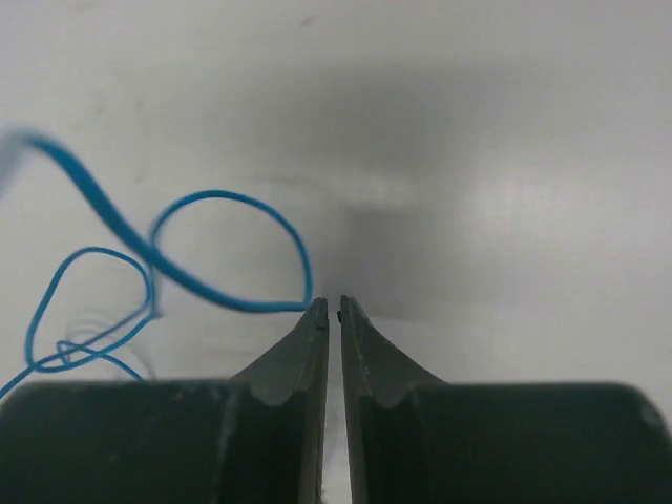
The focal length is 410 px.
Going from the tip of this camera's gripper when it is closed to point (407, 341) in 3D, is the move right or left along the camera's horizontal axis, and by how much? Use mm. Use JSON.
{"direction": "right", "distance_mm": 27}

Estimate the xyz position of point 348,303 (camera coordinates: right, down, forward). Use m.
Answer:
(0.004, 0.016, 0.143)

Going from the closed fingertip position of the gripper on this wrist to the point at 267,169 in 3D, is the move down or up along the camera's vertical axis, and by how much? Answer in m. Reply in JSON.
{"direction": "up", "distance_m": 0.050}

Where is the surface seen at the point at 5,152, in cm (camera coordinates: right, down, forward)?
(-13.6, -4.3, 16.7)

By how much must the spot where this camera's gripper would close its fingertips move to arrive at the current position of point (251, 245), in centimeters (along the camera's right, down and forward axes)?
(-3.1, -2.2, 0.6)

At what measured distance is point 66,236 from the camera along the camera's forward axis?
0.169m

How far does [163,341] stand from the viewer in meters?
0.170

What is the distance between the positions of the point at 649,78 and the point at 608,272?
60 mm

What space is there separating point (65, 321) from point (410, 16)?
0.601 feet

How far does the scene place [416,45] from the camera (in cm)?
13.2

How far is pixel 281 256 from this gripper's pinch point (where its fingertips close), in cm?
2.7

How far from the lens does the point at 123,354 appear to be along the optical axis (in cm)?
17.5

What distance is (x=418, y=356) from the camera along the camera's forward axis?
15.1cm

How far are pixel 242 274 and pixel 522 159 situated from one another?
10.7 centimetres

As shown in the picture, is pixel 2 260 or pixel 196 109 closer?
pixel 196 109

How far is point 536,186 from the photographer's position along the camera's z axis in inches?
5.24

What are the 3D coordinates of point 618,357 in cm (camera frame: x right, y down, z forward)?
(9.6, 3.4, 13.8)

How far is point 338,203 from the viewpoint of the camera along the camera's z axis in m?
0.146

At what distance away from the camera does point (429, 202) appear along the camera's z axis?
5.52 inches

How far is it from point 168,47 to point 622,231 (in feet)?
0.551

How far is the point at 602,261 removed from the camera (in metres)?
0.134

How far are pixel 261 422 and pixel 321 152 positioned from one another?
0.375ft

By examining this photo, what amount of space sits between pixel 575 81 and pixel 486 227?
0.170 ft

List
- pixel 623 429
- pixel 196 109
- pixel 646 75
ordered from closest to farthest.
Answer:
pixel 623 429 < pixel 646 75 < pixel 196 109

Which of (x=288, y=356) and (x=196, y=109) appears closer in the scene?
(x=288, y=356)

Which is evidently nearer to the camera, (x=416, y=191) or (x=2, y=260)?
(x=416, y=191)

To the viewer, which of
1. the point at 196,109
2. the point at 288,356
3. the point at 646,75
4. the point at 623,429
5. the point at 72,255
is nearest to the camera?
the point at 623,429
